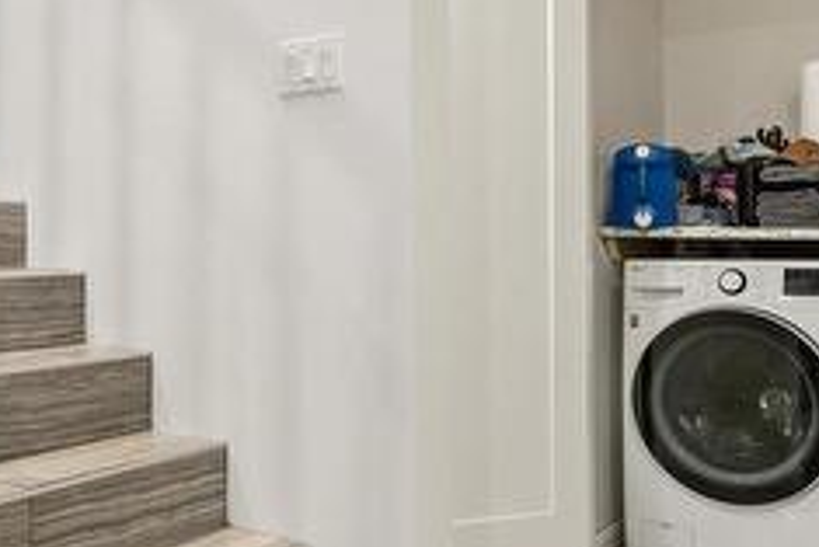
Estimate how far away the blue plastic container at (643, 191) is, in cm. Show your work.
Opposite edges: (642, 141), (642, 230)
Physical span ≈ 27.8 cm
Span in pixels = 230 - 141 = 89 px
Focal length ≈ 980 px
Distance from the camera = focal length · physical span / span in pixels = 980 · 27.8 / 89 = 306.1 cm
